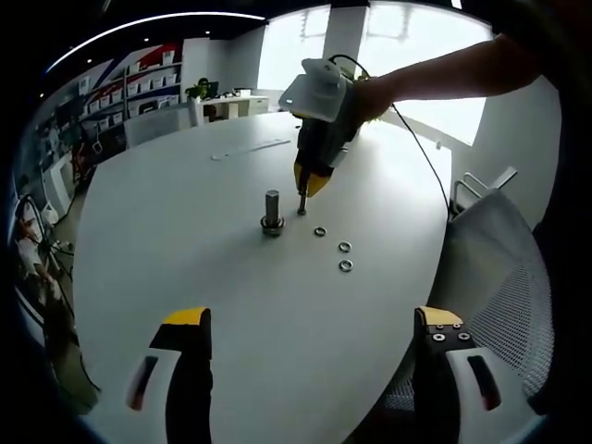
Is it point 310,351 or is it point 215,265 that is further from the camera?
point 215,265

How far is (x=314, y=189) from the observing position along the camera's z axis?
0.29 m

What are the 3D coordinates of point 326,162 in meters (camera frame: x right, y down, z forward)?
(0.027, -0.090, 0.264)

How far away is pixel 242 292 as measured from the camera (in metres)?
0.21

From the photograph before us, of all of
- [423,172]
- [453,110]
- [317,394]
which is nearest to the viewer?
[317,394]

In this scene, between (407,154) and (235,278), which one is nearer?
(235,278)

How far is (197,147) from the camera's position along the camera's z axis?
22.61 inches

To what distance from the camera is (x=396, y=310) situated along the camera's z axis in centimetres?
21.5

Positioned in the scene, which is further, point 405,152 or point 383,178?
point 405,152

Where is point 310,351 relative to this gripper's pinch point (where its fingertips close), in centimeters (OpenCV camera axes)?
(0.0, 6.9, 5.4)

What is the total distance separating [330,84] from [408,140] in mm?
1314

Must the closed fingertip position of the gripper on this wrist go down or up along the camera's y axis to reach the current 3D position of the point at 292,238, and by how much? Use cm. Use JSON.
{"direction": "up", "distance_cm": 4.1}

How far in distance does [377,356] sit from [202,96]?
3.55 meters

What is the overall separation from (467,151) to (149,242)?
2768mm

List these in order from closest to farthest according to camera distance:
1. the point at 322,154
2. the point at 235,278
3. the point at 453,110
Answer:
the point at 235,278, the point at 322,154, the point at 453,110

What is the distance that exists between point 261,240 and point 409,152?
3.084ft

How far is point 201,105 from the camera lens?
2097mm

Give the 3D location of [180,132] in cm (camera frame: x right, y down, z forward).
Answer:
(-63.7, -47.3, 75.5)

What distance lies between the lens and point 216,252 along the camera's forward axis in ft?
0.82

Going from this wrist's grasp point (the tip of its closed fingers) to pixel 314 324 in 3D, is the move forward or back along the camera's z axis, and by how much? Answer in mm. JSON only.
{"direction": "forward", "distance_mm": 79}

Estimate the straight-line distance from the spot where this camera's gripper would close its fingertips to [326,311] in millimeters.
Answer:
102

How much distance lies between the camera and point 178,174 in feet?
1.36

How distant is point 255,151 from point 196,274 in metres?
0.46

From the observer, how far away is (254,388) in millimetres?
131

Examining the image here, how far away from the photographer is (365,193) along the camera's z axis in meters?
0.43

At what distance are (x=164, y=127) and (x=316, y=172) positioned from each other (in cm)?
98.0

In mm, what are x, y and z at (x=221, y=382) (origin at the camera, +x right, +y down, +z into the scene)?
(-81, 148, 128)
